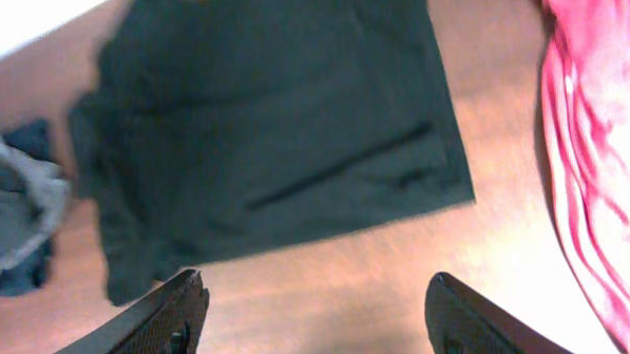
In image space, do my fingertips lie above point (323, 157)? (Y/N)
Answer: N
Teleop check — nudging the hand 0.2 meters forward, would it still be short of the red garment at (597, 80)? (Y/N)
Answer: Y
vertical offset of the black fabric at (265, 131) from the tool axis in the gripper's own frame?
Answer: down: 3.5 inches
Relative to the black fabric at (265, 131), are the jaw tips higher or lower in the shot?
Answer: lower
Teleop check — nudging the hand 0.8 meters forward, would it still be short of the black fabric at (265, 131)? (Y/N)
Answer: N
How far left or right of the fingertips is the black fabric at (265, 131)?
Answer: left: 2.8 inches
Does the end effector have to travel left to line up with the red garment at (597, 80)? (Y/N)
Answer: N
